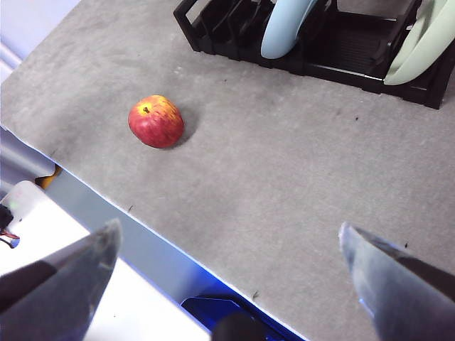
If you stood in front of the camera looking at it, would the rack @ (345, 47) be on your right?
no
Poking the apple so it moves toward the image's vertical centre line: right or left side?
left
